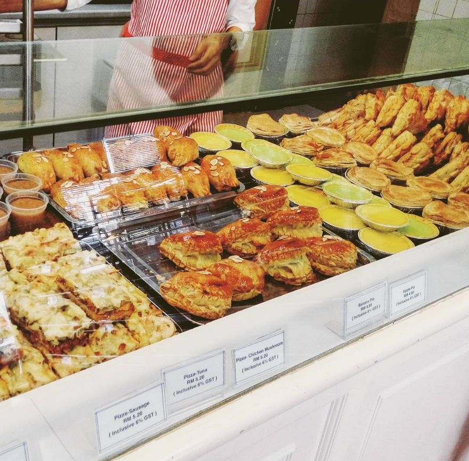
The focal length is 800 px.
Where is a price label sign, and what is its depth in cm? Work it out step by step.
Position in the image: (130, 417)
Opposite edges: (97, 436), (164, 396)
Apparent span = √((164 − 97)² + (436 − 396)²) = 78 px
Actual span ≈ 8.9 cm
Depth = focal length × actual span ÷ apparent span = 800 × 8.9 ÷ 78 = 91.3 cm
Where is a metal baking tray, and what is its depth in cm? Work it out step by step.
Position in the image: (155, 265)
Opposite edges: (93, 231), (372, 260)
Apparent span = √((372 − 93)² + (260 − 231)²) = 281 px
Actual span ≈ 42.1 cm
Depth = focal length × actual span ÷ apparent span = 800 × 42.1 ÷ 281 = 119.9 cm
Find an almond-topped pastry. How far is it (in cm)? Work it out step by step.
Position in the image: (198, 294)
Opposite edges: (160, 285), (230, 301)
Apparent span = √((230 − 160)² + (301 − 285)²) = 72 px
Actual span ≈ 9.9 cm
Depth = focal length × actual span ÷ apparent span = 800 × 9.9 ÷ 72 = 110.0 cm
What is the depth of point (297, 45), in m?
1.40
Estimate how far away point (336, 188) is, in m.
1.47
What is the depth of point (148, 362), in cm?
94.2
